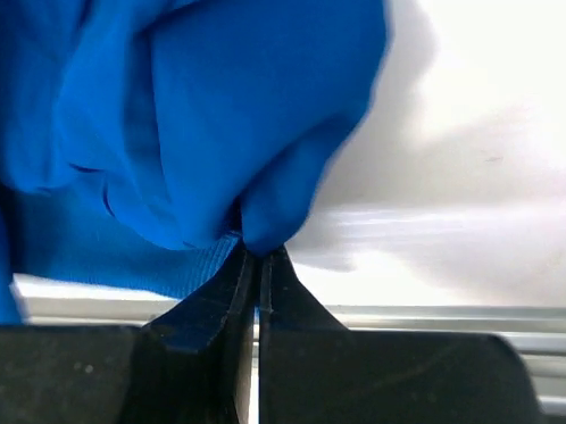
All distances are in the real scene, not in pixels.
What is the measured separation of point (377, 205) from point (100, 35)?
0.323ft

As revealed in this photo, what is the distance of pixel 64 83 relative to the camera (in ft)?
0.418

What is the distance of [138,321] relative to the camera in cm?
24.2

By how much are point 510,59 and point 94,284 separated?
178 millimetres

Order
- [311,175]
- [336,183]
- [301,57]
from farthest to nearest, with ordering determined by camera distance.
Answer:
[336,183] → [311,175] → [301,57]

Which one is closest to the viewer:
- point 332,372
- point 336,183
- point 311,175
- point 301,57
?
point 332,372

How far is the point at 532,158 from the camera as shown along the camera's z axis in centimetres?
12.5

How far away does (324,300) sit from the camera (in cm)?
18.7

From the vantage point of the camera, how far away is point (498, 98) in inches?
4.65

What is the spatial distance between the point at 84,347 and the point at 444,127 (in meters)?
0.118

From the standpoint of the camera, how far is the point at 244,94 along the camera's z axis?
113 millimetres

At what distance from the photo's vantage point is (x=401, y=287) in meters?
0.169

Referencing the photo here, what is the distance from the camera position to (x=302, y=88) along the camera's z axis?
111 millimetres

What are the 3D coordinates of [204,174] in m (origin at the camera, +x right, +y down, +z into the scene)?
(-0.022, -0.010, 0.124)

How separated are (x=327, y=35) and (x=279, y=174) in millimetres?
40

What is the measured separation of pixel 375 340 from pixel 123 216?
0.449 ft

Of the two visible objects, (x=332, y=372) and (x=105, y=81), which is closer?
(x=332, y=372)

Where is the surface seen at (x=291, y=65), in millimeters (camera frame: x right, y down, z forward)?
(2, -36, 109)

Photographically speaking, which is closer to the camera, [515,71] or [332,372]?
[332,372]

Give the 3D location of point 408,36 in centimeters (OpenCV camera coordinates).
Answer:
(3.3, -4.6, 11.6)

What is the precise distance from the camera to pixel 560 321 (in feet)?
0.509

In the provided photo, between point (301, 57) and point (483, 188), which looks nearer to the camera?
point (301, 57)

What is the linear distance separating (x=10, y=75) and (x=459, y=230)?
0.507 ft
